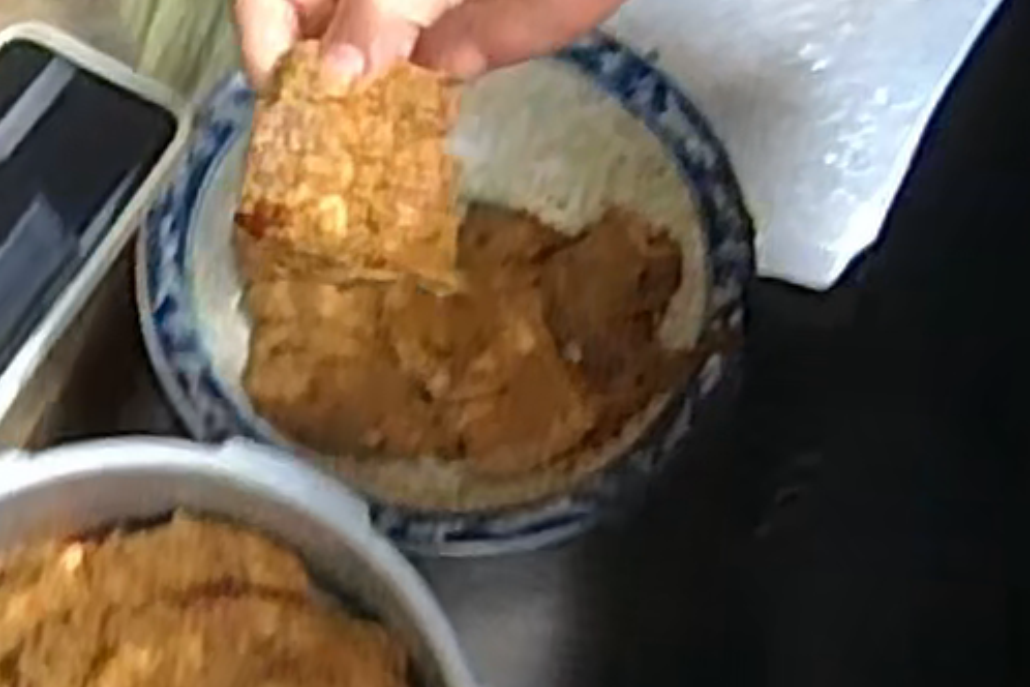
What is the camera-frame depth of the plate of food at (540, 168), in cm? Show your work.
Edge pixels: (136, 280), (754, 280)
True size across the view ≈ 22.3 cm
Size in the image = 754 - 136 = 618 px
Focal length ≈ 1570 px
Distance from the camera = focal length * true size / size in the image = 1570 * 22.3 / 618 = 56.7 cm
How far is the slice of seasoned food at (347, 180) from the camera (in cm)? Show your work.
Edge pixels: (311, 43), (311, 277)
True size across the view ≈ 5.9 cm
Size in the image = 277 - 43 = 234 px
Distance from the camera = focal length * true size / size in the image = 1570 * 5.9 / 234 = 39.6 cm
